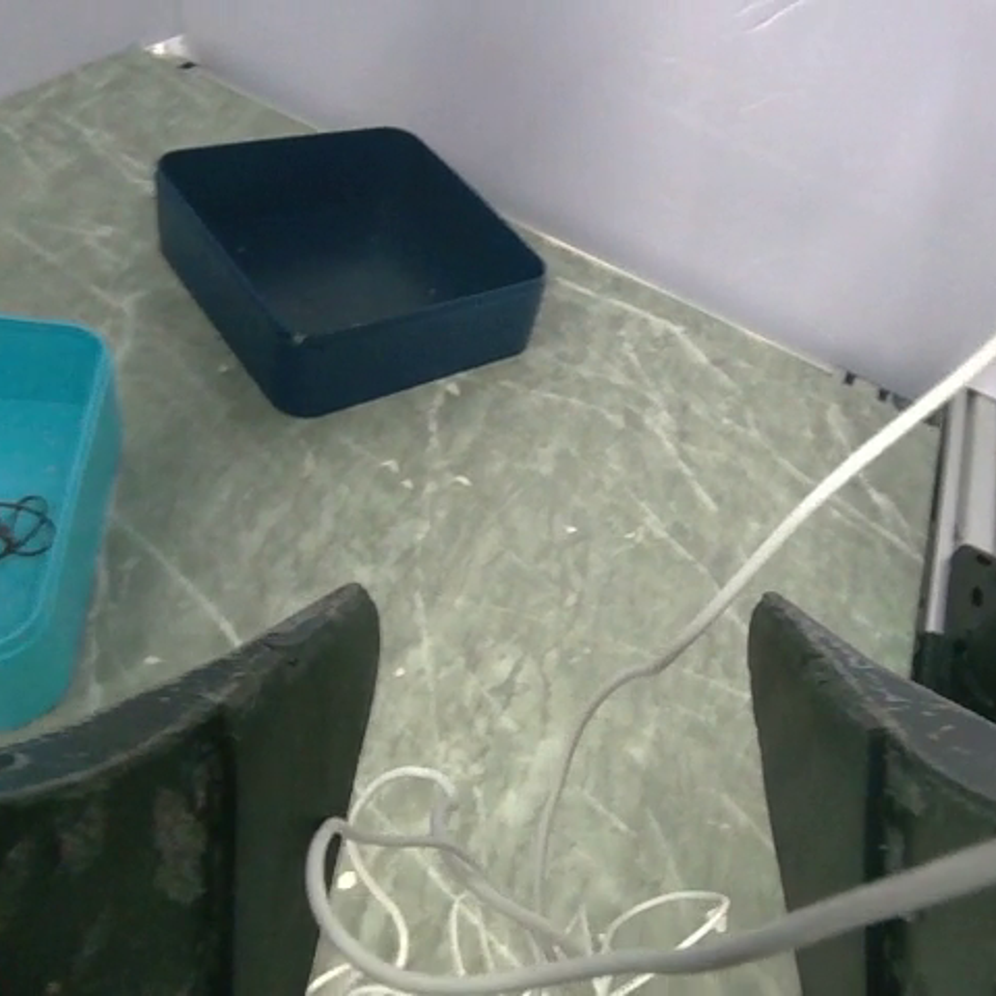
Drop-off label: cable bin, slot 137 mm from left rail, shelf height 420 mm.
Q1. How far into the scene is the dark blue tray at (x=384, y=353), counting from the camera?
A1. Around 509mm.

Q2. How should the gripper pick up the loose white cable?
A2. Pinch it gently, without yanking

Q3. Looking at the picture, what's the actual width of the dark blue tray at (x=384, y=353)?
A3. Around 212mm.

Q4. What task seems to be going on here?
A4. The gripper seems to be about to pick up the white cable, perhaps to put it in a bin.

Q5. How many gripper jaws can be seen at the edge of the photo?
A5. There are two gripper jaws.

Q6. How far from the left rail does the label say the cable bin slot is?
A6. The label says the slot is 137 mm from the left rail.

